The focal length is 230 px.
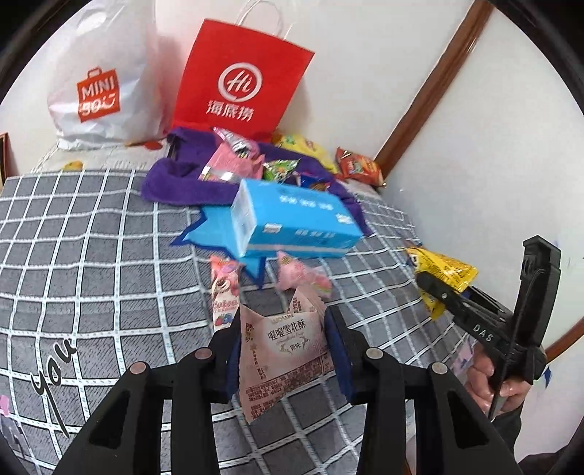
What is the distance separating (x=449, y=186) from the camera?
1.758 feet

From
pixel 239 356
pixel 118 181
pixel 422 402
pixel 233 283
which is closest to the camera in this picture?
pixel 422 402

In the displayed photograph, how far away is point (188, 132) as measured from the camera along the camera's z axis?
36.1cm

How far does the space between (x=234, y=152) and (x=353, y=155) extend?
479 mm

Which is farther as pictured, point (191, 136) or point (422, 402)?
point (191, 136)

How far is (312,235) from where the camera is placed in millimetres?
263

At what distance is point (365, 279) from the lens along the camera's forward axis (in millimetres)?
318

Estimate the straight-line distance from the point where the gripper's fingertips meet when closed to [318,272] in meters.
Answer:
0.135

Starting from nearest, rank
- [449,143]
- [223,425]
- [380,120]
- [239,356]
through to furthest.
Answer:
[239,356] < [223,425] < [449,143] < [380,120]

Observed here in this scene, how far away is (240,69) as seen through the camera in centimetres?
30.9

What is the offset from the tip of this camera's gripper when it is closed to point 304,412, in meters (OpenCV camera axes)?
(0.014, 0.103, 0.028)

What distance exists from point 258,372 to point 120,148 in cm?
44.2

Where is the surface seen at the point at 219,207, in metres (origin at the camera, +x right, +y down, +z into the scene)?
(-0.093, -0.063, 0.293)

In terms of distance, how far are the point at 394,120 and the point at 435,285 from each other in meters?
0.689

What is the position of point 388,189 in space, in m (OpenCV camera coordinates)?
(0.373, -0.238, 0.753)

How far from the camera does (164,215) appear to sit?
0.792 ft

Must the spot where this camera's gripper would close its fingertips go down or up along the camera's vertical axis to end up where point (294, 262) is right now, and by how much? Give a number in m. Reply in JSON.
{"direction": "up", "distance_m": 0.025}

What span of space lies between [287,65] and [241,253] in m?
0.376

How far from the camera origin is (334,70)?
1.435ft

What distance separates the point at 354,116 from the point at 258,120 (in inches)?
13.66

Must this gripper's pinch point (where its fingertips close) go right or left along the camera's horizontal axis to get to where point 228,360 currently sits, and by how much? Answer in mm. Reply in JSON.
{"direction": "left", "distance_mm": 21}

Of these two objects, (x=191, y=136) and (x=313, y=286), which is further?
(x=191, y=136)

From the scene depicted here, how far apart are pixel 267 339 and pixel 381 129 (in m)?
0.791

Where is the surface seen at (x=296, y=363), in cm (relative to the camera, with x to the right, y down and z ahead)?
(0.4, 5.0, 9.3)

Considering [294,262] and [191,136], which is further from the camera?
[191,136]

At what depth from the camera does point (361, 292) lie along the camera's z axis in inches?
11.56

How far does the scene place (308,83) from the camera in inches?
17.99
